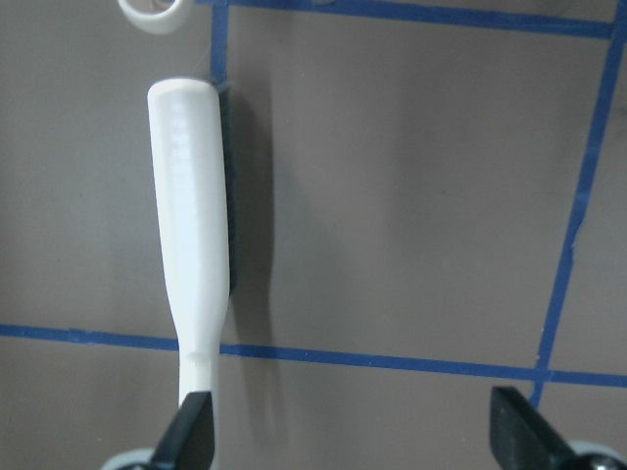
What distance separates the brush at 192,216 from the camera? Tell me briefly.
Estimated at 0.249 m.

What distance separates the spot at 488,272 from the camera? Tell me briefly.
Estimated at 0.315 m.

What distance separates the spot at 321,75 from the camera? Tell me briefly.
Estimated at 0.284 m.

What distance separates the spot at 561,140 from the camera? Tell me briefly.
Estimated at 0.292 m.

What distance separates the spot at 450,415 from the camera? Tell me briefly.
Estimated at 0.344 m.

